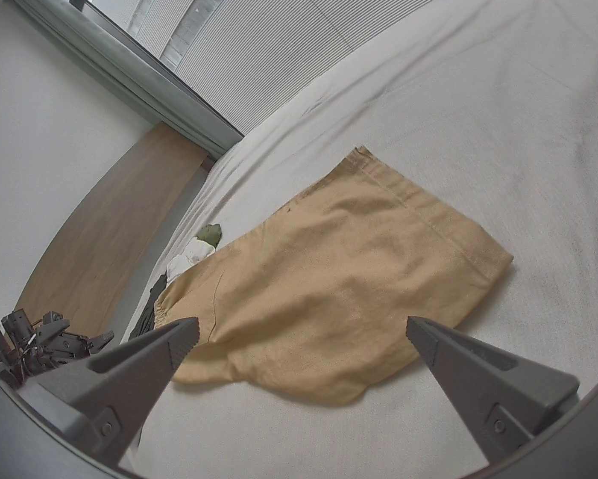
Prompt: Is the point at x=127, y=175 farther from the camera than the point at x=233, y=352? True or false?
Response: True.

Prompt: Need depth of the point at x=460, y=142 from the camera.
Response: About 176 millimeters.

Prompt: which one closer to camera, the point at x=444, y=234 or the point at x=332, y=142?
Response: The point at x=444, y=234.

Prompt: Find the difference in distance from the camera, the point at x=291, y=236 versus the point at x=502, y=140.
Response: About 129 millimeters.

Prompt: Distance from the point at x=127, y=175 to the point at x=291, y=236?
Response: About 1180 millimeters.

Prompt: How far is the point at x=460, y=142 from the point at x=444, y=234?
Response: About 112 millimeters.

